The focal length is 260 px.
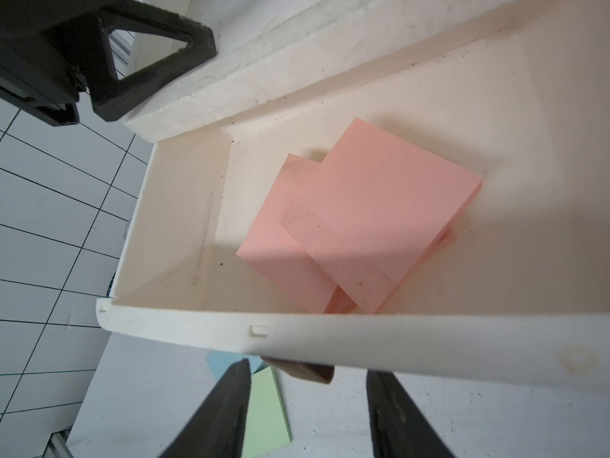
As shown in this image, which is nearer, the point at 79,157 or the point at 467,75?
the point at 467,75

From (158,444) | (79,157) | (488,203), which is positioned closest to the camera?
(488,203)

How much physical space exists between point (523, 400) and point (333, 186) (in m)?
0.238

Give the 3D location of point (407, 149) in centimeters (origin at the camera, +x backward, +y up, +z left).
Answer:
(-11.5, 3.3, -4.6)

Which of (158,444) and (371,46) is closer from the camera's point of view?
(371,46)

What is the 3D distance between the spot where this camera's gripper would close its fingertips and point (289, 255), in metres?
0.063

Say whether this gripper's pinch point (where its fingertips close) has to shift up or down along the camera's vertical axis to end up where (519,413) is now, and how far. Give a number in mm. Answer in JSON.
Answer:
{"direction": "down", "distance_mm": 90}

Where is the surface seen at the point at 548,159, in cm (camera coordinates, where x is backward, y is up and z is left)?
(-10.8, 2.8, -10.4)

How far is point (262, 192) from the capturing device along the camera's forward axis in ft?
0.611

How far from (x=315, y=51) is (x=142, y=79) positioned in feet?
0.366

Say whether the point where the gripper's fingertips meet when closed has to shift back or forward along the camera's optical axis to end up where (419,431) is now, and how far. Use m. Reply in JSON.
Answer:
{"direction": "back", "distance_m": 0.033}

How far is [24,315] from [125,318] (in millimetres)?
541

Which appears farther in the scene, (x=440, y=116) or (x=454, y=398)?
(x=454, y=398)

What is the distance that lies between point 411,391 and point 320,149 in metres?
0.233

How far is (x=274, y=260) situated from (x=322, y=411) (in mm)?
219

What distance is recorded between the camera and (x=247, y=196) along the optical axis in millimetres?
194

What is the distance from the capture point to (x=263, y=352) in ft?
0.311

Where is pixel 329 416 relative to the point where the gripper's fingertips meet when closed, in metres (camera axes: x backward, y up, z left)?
(-0.181, -0.138, -0.025)

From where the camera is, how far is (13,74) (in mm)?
127

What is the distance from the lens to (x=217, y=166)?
0.682ft

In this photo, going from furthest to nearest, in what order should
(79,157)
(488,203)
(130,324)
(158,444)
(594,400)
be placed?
(79,157), (158,444), (594,400), (130,324), (488,203)

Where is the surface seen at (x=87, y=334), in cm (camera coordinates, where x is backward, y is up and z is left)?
(-55.4, -21.1, 46.8)

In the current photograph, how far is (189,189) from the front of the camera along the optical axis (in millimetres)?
192

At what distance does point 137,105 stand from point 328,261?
157mm

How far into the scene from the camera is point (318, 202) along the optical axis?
0.446 ft

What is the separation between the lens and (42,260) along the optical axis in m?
0.490

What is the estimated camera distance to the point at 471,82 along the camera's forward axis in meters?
0.126
